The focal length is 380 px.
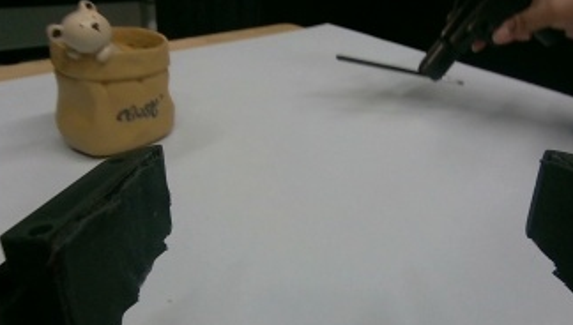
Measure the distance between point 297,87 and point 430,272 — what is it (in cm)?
27.9

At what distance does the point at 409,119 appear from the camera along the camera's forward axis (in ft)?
1.311

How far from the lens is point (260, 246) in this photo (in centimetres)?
22.6

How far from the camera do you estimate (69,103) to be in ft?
0.897

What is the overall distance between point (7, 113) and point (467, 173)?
38.8 cm

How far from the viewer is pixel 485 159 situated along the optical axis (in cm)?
34.1

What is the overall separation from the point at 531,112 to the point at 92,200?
1.701ft

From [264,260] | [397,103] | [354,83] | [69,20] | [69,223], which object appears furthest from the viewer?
[354,83]

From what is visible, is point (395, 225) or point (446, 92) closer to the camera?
point (395, 225)

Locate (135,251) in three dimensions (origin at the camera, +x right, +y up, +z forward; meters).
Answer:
(-0.031, -0.018, 0.080)

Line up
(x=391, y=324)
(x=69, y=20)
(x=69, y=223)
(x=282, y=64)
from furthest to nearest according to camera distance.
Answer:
(x=282, y=64)
(x=69, y=20)
(x=391, y=324)
(x=69, y=223)

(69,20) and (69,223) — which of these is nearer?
(69,223)

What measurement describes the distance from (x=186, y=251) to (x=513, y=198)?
24.7 centimetres

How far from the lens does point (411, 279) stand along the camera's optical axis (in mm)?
214

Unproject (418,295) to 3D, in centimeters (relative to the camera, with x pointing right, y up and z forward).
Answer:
(7.1, -7.2, 20.5)

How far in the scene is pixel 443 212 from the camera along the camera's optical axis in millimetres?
269

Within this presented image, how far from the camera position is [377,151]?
33.4 centimetres

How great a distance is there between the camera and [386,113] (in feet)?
1.330

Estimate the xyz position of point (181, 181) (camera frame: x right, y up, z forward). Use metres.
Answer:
(-0.073, -0.013, 0.272)

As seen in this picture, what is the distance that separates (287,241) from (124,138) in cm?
14.5

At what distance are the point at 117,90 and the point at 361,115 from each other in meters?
0.233

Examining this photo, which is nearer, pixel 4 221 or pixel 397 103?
pixel 4 221

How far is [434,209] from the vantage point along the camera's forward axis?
10.65 inches
